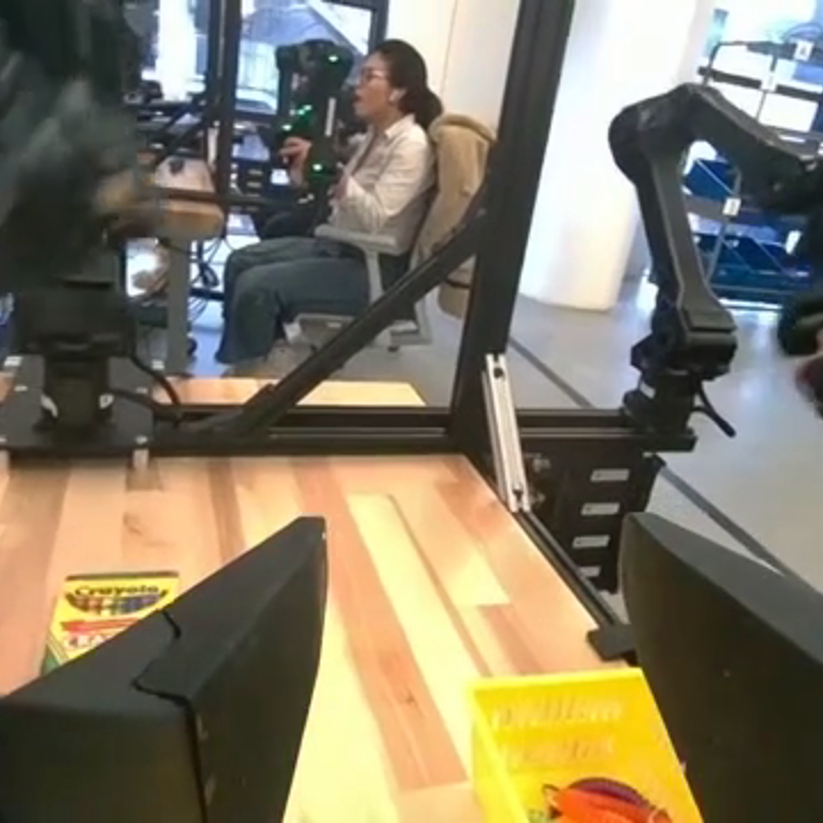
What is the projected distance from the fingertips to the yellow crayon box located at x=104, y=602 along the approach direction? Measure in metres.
Approx. 0.293 m
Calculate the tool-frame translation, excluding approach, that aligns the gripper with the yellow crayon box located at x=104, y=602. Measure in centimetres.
20.5 cm left and 20.7 cm down
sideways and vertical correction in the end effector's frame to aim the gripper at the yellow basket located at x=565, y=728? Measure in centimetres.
6.8 cm right and 23.2 cm down
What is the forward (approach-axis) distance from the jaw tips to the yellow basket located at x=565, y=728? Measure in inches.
Approx. 8.5 in
